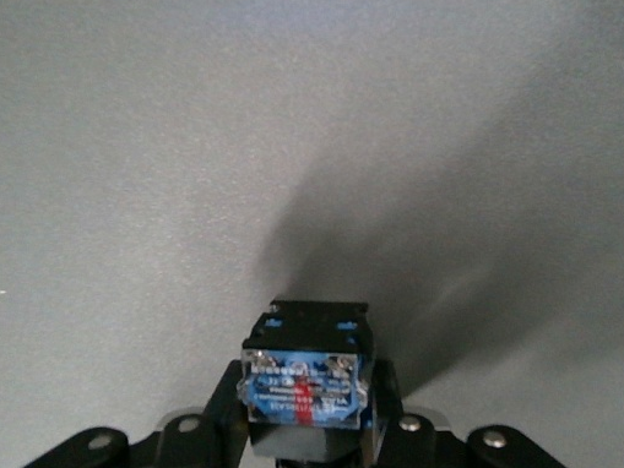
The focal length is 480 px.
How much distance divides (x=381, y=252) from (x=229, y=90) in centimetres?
6.6

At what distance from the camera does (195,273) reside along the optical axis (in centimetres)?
15.8

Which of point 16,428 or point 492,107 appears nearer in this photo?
point 492,107

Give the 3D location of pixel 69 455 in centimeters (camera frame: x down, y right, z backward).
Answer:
(4.9, -5.4, -10.7)

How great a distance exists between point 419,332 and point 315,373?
1.73 inches

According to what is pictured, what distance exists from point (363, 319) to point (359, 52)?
0.249 feet

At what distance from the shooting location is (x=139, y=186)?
0.495ft

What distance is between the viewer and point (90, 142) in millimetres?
149

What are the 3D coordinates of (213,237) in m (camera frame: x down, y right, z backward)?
(0.001, -0.031, -0.152)

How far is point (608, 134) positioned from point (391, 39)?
0.064 m

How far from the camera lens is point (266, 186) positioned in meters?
0.144

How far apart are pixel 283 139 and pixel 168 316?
2.94 inches

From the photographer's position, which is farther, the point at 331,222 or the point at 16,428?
the point at 16,428

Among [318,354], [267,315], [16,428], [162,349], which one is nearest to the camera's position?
[318,354]

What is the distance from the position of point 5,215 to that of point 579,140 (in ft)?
0.593

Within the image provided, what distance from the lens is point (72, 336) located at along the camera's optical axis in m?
0.175

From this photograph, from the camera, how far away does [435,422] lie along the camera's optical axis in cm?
16.0

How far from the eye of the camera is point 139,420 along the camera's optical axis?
0.603 ft

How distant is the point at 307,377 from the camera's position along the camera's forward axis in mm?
125

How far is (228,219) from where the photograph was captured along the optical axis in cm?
15.0

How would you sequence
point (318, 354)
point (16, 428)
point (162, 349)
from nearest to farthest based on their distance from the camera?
point (318, 354)
point (162, 349)
point (16, 428)

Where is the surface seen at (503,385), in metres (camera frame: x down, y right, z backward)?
(0.050, 0.063, -0.153)

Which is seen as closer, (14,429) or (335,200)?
(335,200)
